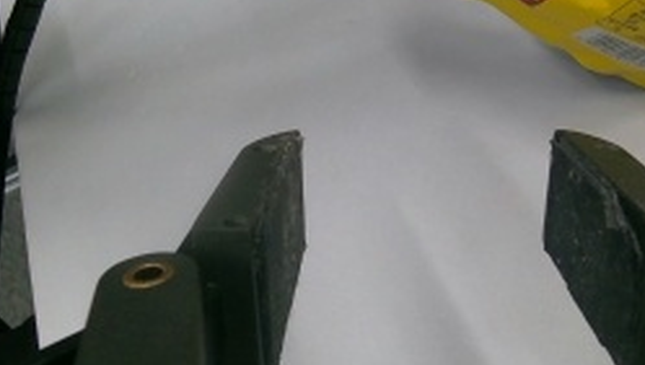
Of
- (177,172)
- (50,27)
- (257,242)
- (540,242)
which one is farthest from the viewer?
(50,27)

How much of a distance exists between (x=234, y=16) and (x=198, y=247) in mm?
225

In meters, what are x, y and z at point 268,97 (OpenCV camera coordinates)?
(-0.023, -0.037, 0.245)

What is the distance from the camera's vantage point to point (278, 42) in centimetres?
26.1

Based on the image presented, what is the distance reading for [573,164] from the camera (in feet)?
0.304

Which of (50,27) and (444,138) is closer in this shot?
(444,138)

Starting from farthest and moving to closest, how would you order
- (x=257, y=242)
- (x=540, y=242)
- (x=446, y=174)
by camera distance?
(x=446, y=174)
(x=540, y=242)
(x=257, y=242)

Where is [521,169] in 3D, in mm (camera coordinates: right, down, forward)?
(70, -4, 190)

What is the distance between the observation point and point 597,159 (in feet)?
0.291

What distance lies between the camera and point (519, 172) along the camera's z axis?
0.190 metres

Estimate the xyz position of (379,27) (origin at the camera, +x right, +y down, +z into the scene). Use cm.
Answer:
(2.6, -7.0, 24.9)

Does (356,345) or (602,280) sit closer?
(602,280)

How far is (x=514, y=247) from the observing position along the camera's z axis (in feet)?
0.579

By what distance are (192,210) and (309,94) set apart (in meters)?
0.067

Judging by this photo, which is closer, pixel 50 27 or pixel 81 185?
pixel 81 185

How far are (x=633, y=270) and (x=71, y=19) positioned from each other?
319 millimetres

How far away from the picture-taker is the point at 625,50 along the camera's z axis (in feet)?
0.548

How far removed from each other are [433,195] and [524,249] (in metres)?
0.037

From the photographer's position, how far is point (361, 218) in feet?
0.653

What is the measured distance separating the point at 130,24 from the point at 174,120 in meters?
0.081

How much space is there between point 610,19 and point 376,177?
94 millimetres

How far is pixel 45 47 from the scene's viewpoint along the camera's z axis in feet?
1.013

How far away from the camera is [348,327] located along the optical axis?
0.589ft
